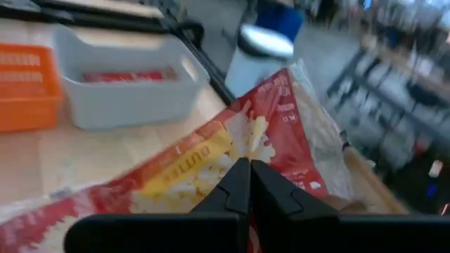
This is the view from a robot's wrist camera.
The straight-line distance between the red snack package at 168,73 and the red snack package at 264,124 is 35.3 centimetres.
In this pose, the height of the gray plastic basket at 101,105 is 7.3 centimetres.
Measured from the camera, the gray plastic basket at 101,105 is 27.8 centimetres away.
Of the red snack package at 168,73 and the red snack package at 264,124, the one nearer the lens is the red snack package at 264,124.
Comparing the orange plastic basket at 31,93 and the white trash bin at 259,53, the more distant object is the white trash bin.
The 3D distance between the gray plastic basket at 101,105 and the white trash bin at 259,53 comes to 142.3 centimetres.
